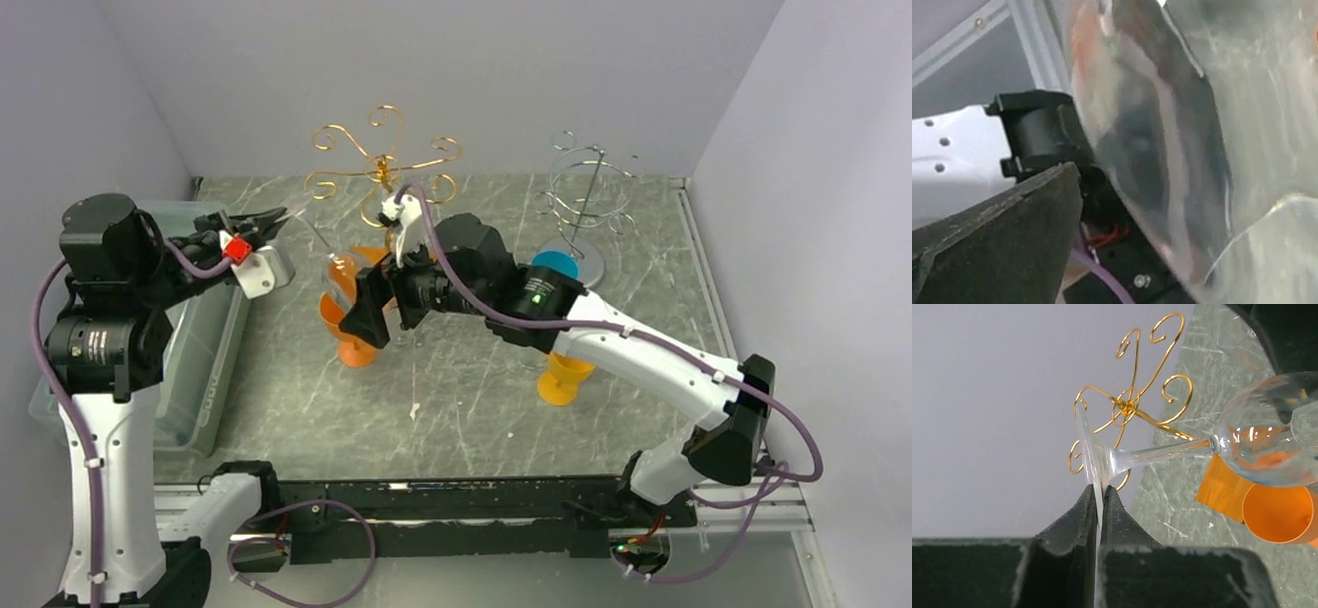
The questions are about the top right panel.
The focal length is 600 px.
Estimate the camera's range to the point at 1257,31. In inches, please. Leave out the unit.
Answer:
3.8
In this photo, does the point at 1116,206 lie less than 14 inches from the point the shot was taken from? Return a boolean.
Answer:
false
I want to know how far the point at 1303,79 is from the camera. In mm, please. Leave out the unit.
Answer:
98
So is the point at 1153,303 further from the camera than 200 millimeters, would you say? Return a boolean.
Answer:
true
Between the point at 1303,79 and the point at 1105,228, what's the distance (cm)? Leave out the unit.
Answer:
43.7
